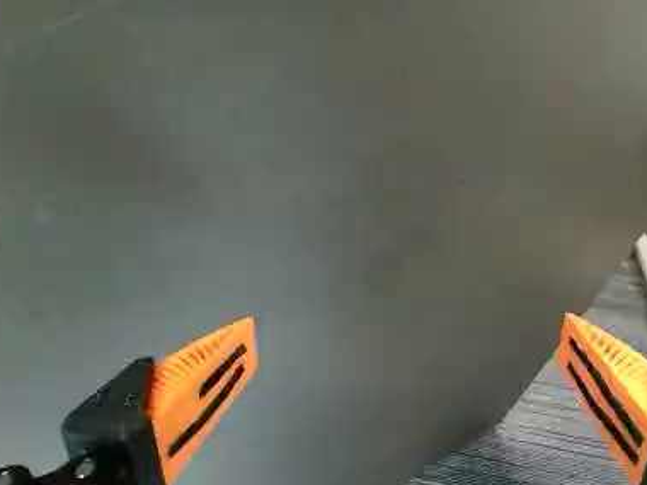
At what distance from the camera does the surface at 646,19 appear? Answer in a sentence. It's 21.4 centimeters away.
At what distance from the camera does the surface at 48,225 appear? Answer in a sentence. It's 19.1 centimeters away.
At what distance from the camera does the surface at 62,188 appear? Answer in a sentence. It's 18.2 centimeters away.
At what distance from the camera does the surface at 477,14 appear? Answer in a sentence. It's 18.2 centimeters away.
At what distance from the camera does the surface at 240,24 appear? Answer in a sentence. It's 15.7 centimeters away.
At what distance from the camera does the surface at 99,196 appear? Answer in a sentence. It's 18.9 centimeters away.
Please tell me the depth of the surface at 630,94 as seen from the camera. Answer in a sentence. I'd say 25.6 centimeters.
